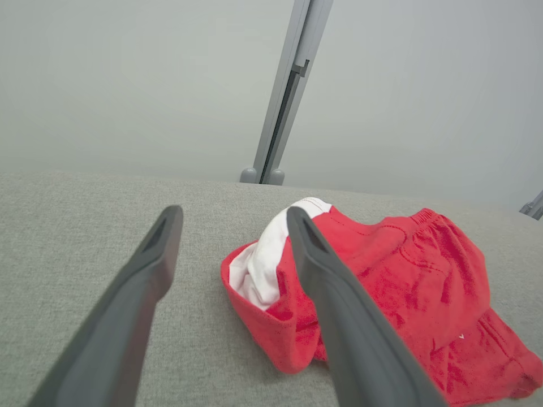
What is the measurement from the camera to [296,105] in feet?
2.04

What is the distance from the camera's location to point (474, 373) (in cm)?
20.1

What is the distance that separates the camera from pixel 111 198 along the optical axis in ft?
0.94

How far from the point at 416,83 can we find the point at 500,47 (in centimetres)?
22.3

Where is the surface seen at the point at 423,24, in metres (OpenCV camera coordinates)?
(0.324, -0.381, 0.589)

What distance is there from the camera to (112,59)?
0.46 metres

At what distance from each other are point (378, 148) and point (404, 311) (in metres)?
0.63

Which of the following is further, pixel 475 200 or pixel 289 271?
pixel 475 200

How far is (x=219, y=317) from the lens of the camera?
0.653 feet

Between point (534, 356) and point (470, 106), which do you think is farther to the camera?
point (470, 106)

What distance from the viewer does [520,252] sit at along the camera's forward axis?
395 millimetres

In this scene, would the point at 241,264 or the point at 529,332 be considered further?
the point at 529,332

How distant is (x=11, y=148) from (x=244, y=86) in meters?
0.49

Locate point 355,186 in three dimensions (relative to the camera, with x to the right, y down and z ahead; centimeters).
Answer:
(24.0, -5.1, 81.4)

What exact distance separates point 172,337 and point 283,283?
0.08 metres

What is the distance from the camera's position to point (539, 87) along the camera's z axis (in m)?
0.78

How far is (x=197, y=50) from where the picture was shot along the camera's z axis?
49.6 cm
